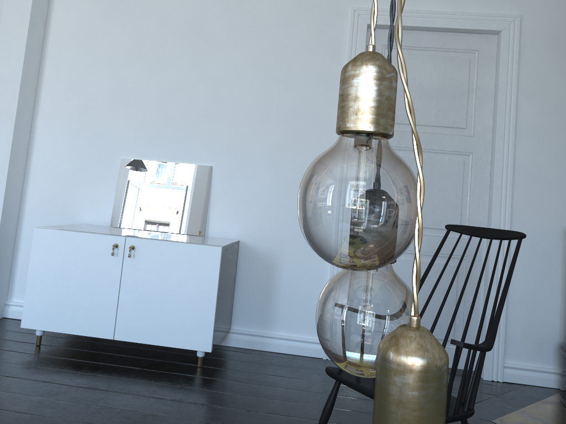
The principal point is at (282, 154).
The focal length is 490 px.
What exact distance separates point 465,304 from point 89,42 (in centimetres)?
333

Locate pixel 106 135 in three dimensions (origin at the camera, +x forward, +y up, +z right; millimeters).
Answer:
(3640, 139, -1321)

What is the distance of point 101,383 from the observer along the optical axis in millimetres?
2553

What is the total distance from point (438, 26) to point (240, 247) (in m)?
2.10

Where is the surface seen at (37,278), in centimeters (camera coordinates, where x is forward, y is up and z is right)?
(300, -77, -152)

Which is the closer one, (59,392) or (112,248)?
(59,392)

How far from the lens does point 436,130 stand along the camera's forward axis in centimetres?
345

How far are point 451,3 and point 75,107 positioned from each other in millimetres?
2873

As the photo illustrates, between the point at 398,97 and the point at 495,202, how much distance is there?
970 mm

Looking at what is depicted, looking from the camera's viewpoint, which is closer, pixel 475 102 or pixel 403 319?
pixel 403 319

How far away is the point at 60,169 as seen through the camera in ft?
12.0

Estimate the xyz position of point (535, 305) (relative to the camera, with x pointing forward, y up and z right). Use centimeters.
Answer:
(321, -100, 167)

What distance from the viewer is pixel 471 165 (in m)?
3.39

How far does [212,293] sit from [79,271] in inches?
33.1

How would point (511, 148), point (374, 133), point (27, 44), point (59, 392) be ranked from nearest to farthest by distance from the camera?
point (374, 133), point (59, 392), point (511, 148), point (27, 44)

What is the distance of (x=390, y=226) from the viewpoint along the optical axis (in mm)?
263

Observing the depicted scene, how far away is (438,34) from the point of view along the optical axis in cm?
351

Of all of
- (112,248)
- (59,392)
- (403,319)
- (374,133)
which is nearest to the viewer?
(374,133)

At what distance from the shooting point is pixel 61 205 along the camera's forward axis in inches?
143

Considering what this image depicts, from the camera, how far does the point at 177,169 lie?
11.6 feet

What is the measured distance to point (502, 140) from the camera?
331 centimetres

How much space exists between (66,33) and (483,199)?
3.32 m
